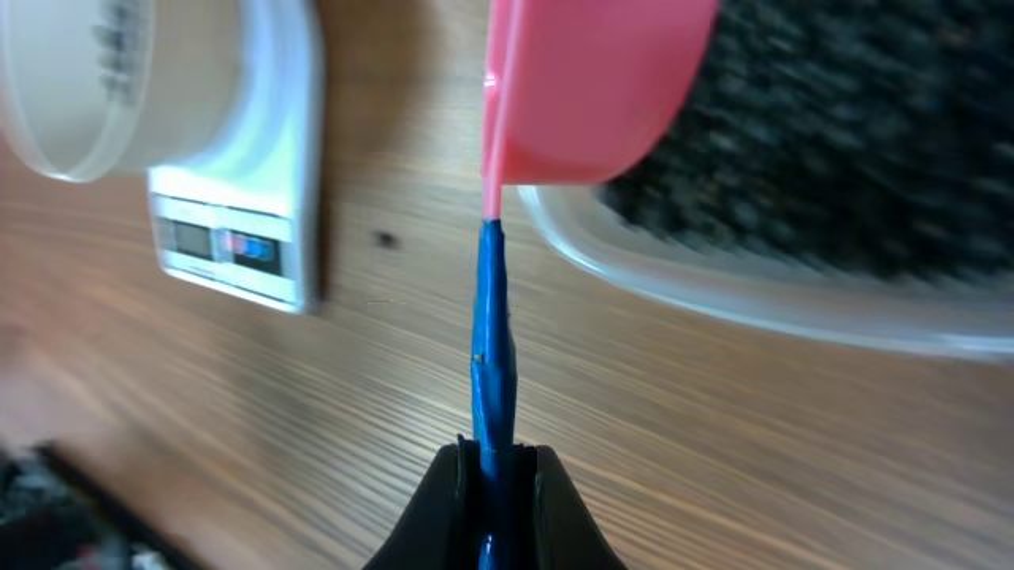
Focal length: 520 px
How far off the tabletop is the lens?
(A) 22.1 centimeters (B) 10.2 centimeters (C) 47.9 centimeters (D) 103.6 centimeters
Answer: A
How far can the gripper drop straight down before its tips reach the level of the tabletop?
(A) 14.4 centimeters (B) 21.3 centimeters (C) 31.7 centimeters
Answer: A
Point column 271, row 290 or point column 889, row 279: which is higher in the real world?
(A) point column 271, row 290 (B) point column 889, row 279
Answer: B
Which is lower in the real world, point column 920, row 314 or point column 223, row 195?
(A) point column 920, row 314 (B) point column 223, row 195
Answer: B
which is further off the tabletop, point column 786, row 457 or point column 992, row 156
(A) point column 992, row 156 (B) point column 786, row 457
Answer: A
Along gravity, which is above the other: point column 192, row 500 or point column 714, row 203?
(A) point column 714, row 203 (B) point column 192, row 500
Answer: A
